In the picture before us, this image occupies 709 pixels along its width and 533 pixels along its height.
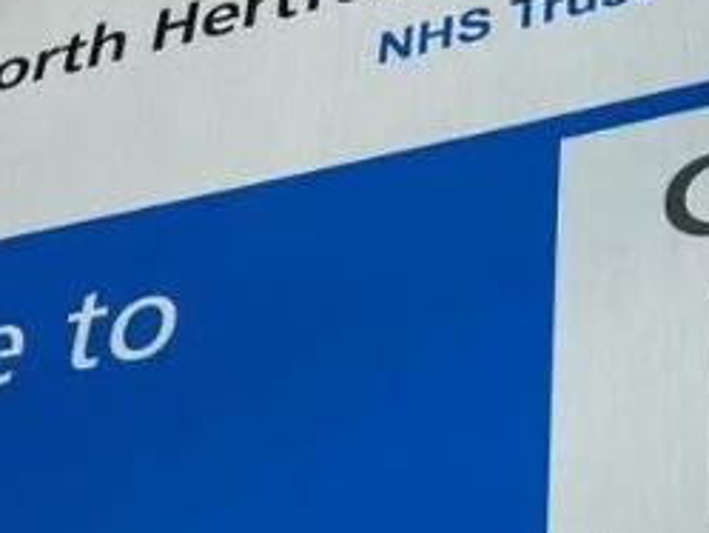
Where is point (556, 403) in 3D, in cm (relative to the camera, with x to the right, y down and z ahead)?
(17, 11, 139)

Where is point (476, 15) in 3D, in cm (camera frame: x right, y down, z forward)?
(13, -27, 176)

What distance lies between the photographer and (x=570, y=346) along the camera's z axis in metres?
1.42

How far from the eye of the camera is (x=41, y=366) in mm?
1707

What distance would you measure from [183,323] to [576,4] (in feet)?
1.70

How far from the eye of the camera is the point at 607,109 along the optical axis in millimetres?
1591

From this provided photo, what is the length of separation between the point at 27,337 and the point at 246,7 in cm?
49

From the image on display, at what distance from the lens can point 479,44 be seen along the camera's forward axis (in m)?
1.73

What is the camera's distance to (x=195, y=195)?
5.89 ft

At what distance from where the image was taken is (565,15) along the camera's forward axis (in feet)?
5.59

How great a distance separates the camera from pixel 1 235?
74.2 inches

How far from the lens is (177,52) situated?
198 cm

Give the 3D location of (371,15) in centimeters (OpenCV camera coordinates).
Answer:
(2, -28, 185)

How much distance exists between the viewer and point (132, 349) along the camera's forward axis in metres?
1.67
